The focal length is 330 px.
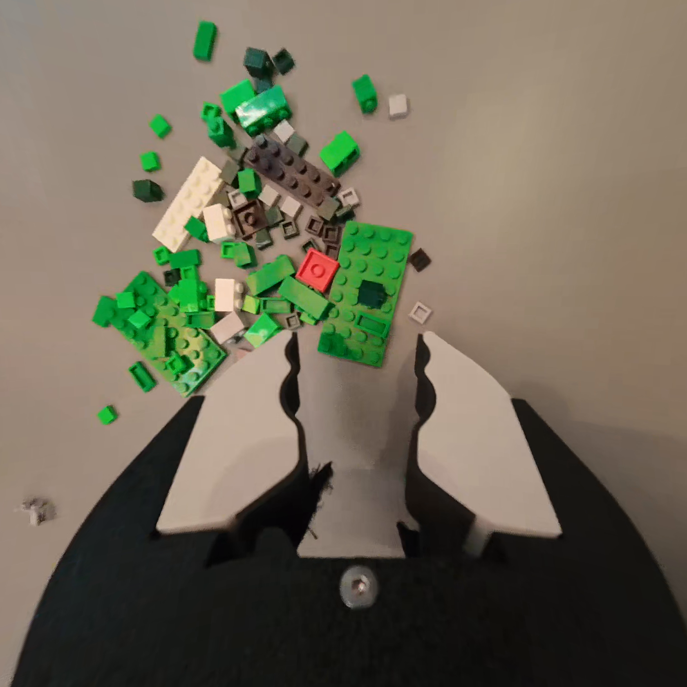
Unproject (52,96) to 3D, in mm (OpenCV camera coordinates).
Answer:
(-158, -133, 192)

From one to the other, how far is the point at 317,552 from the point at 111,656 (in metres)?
0.144

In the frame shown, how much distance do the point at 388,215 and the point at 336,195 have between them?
1.04 inches

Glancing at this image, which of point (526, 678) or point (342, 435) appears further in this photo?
point (342, 435)

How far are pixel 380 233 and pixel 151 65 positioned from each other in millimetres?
150

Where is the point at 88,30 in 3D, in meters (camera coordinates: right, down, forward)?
(-0.134, -0.164, 0.187)

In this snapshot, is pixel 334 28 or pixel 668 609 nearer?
pixel 668 609

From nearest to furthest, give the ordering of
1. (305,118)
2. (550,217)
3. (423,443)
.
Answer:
(423,443) < (550,217) < (305,118)

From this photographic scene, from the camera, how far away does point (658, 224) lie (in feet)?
0.445

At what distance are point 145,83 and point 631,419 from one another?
11.27 inches

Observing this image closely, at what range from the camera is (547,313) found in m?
0.145

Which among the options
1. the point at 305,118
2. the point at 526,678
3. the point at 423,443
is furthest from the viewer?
the point at 305,118

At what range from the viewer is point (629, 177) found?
0.138 metres

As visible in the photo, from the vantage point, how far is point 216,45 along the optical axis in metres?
0.173

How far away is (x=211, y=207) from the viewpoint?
0.546 feet

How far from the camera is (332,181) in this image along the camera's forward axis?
0.522ft

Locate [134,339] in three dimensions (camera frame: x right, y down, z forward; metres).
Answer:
(-0.109, -0.002, 0.177)

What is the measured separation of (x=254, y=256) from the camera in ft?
0.556

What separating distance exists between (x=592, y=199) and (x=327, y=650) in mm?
179

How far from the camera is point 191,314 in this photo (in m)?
0.171

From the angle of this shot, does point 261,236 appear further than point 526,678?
Yes

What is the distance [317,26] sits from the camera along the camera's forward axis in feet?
0.535

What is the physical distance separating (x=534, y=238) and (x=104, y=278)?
221 millimetres
